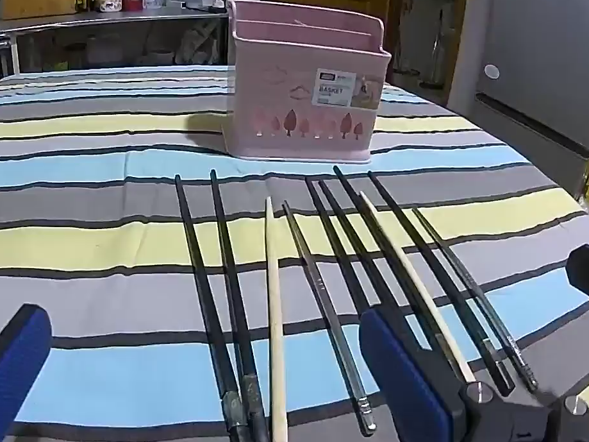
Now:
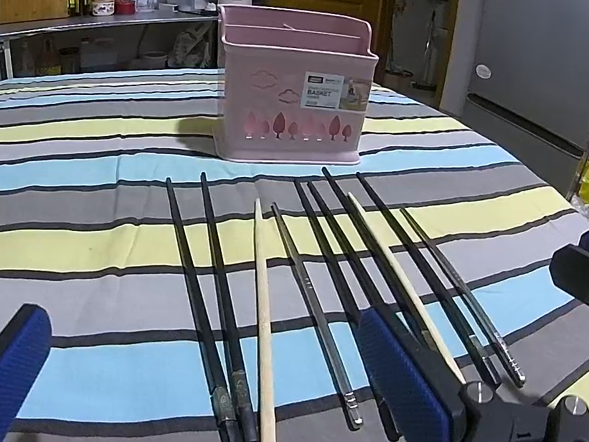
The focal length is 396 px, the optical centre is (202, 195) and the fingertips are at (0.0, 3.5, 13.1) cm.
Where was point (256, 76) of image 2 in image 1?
[267, 72]
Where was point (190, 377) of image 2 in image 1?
[199, 381]
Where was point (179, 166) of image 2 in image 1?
[188, 163]
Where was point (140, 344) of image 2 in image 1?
[147, 345]
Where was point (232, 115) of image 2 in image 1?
[242, 112]
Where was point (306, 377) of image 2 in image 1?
[319, 381]
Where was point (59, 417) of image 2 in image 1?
[63, 421]
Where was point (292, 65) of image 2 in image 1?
[303, 62]
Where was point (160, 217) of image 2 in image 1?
[169, 215]
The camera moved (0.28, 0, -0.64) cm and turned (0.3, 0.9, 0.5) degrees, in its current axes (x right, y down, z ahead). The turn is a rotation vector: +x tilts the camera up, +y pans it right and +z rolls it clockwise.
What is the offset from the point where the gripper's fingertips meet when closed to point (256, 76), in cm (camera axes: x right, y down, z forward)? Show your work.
In image 1: (267, 72)
Lens distortion: small
Without the rotation = (267, 72) rotated by (-0.3, -0.9, -0.5) degrees = (259, 74)
Disparity in x = 259 - 256 = 3 px, too small to triangulate
Estimated depth ≈ 33.2 cm
Right of the camera ≈ 4.7 cm
Down from the camera ≈ -10.4 cm
From the fingertips = (right, down, depth) - fingertips = (4.7, -10.4, 33.2) - (0.0, 3.5, 13.1) = (4.7, -13.9, 20.1) cm
Between the fingers? no
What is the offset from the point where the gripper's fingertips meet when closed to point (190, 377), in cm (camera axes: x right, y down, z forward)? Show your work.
In image 1: (199, 381)
Lens distortion: too large to triangulate
Estimated depth ≈ 17.4 cm
Right of the camera ≈ -0.6 cm
Down from the camera ≈ 8.6 cm
From the fingertips = (right, down, depth) - fingertips = (-0.6, 8.6, 17.4) - (0.0, 3.5, 13.1) = (-0.6, 5.1, 4.3) cm
Between the fingers? no
